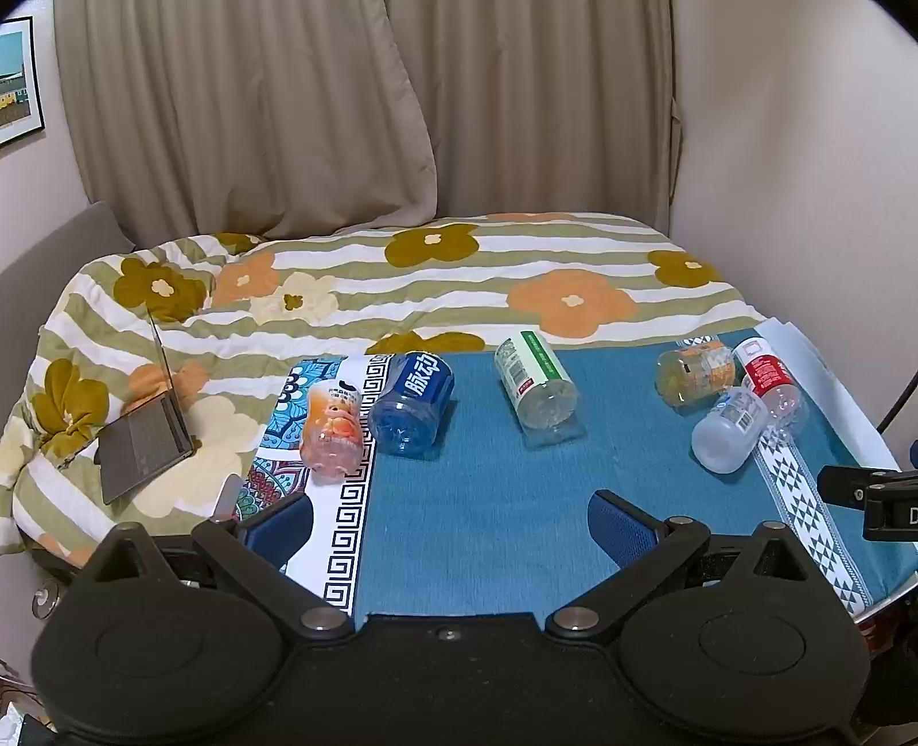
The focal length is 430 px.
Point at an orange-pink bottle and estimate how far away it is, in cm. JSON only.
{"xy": [333, 431], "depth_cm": 35.5}
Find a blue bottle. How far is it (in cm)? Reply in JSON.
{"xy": [411, 404], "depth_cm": 37.2}
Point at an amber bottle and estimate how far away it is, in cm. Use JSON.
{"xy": [695, 370], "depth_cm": 38.1}
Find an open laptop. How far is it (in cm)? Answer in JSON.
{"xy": [146, 435], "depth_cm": 69.6}
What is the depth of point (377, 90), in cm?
102.2
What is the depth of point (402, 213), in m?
1.300
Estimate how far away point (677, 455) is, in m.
0.372
